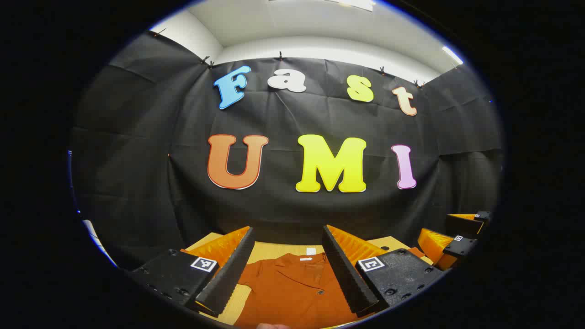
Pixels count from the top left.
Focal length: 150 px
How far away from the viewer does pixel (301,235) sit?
Around 0.670 m.
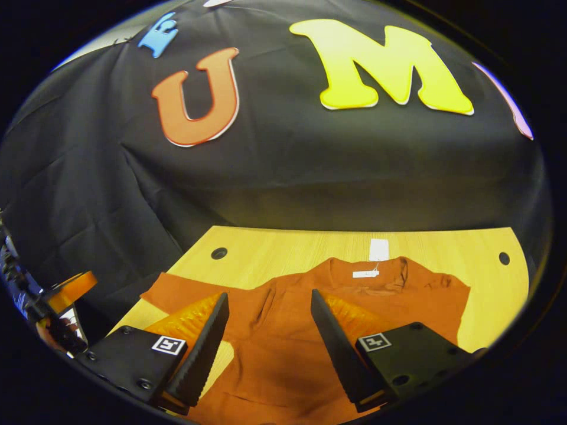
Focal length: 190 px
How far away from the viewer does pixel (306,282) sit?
Around 0.368 m.
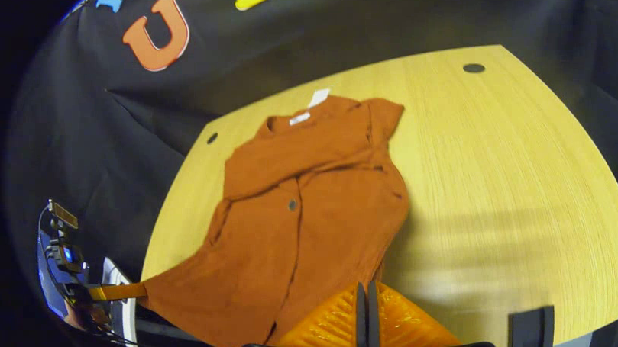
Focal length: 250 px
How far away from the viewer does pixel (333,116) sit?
Around 0.542 m.
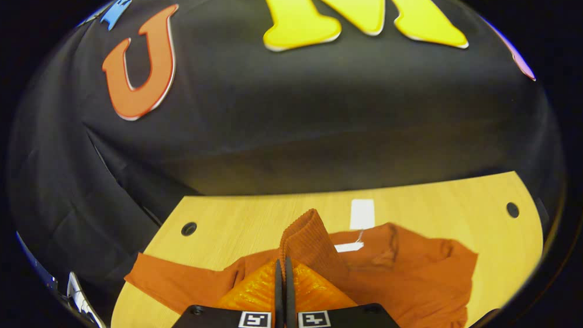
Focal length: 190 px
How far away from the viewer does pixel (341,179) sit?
Around 0.446 m.
